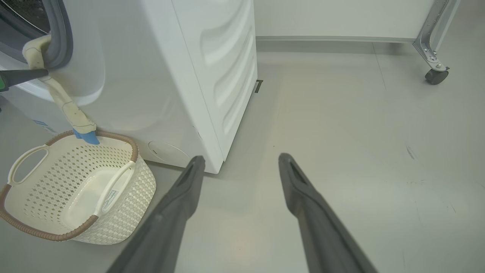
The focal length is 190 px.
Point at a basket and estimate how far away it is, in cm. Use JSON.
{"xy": [80, 199], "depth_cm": 49.2}
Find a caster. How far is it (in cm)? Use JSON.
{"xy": [435, 76], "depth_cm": 59.6}
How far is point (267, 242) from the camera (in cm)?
38.0
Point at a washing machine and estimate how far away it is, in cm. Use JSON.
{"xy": [150, 59], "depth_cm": 23.5}
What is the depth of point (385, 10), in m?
0.625
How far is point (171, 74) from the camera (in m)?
0.254
